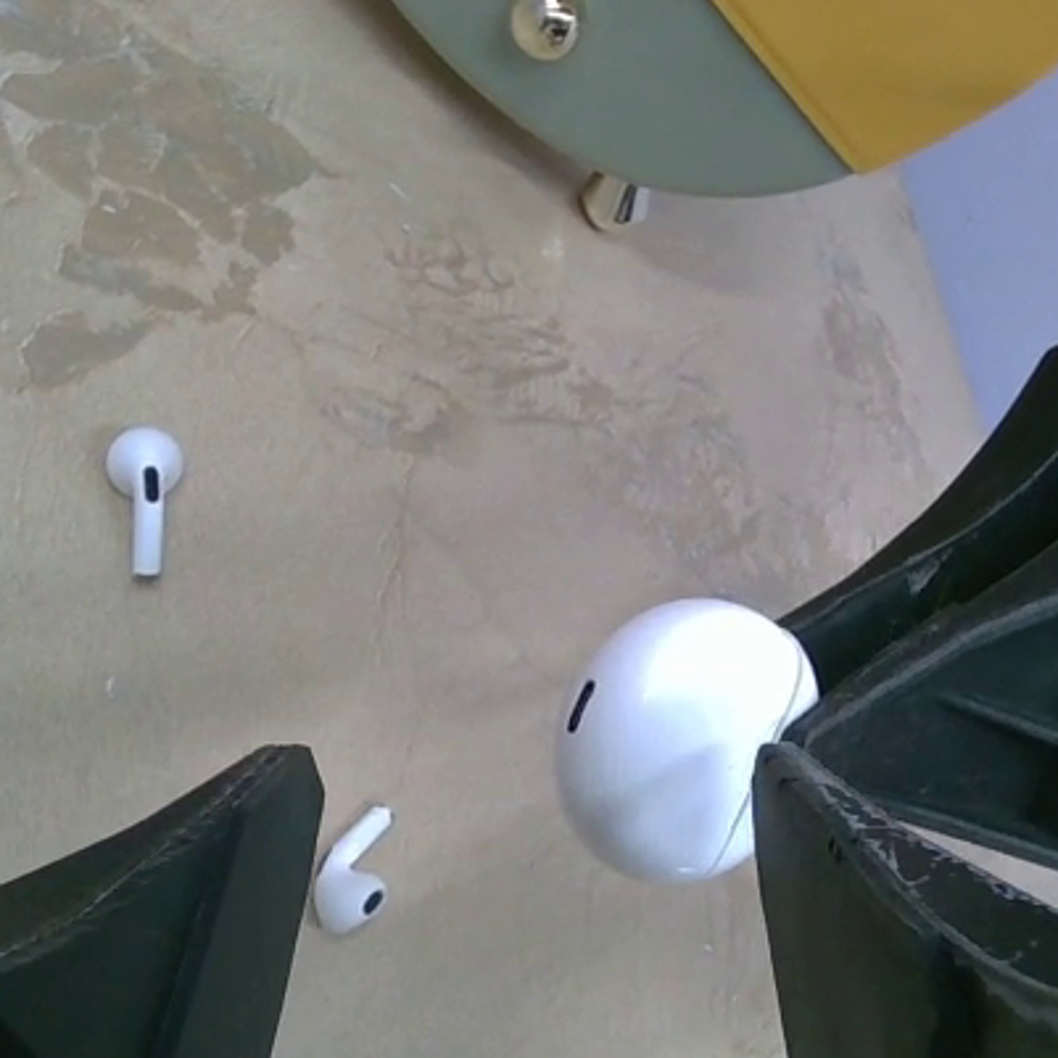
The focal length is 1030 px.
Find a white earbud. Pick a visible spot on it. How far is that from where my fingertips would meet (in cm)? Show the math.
Where the fingertips would meet: pixel (526, 767), depth: about 14.8 cm
White earbud: pixel (703, 679), depth: about 16.4 cm
Ahead = object depth - fingertip depth = 16.4 - 14.8 = 1.6 cm
Right of the fingertips: about 2.7 cm
Down from the fingertips: about -1.1 cm
Distance = sqrt(ahead^2 + right^2 + down^2) = sqrt(1.6^2 + 2.7^2 + (-1.1)^2) = 3.3 cm
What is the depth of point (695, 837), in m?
0.166
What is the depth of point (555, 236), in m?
0.369
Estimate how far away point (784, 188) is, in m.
0.344
